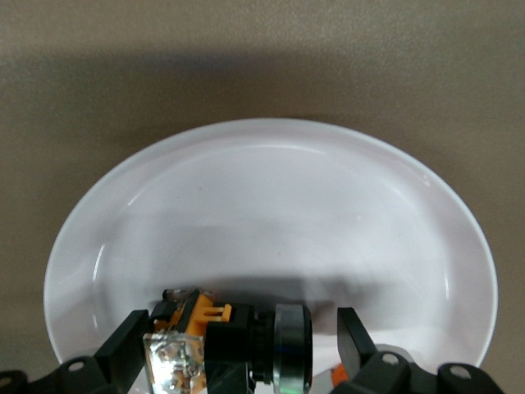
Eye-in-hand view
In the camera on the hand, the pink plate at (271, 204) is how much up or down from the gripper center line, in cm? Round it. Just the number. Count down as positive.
-6
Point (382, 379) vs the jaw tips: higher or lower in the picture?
lower
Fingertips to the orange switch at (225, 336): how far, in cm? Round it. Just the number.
4
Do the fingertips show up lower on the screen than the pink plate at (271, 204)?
yes
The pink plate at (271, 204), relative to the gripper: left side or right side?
right
